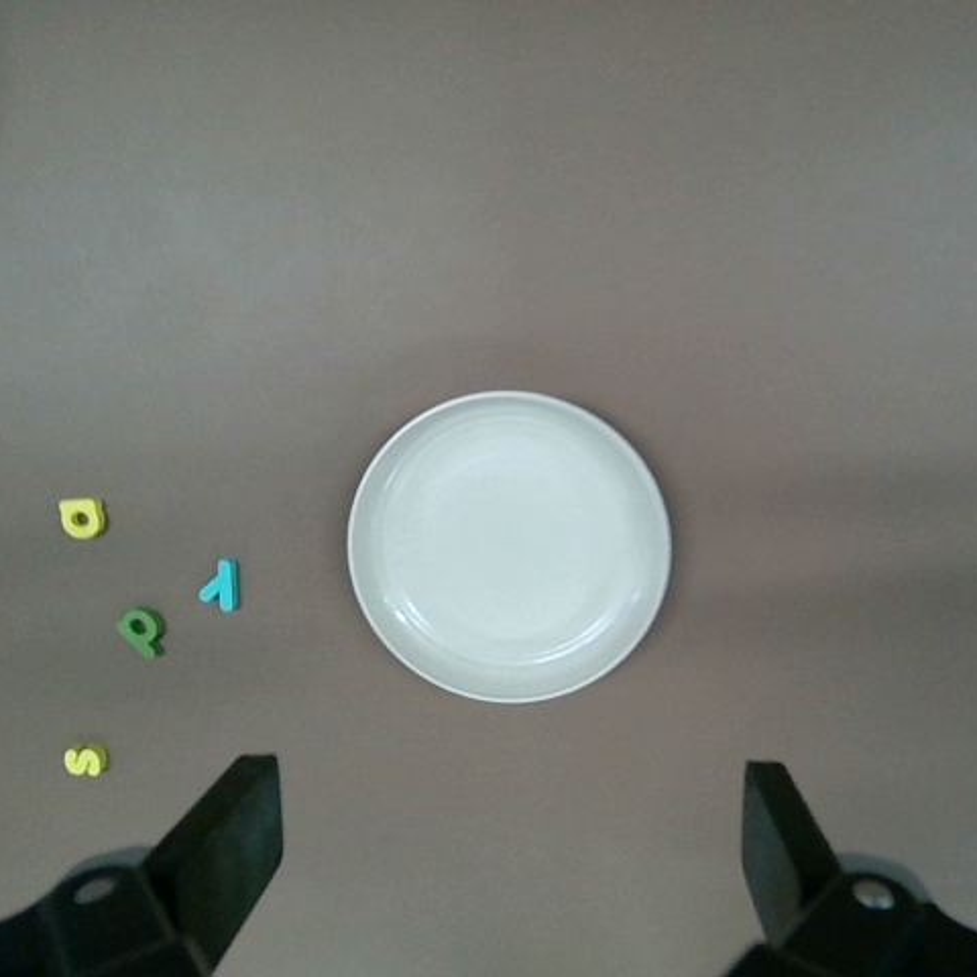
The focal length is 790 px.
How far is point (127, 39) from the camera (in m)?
0.456
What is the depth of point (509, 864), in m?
0.554
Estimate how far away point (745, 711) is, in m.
0.526
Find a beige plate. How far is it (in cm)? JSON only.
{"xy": [507, 546], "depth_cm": 50.4}
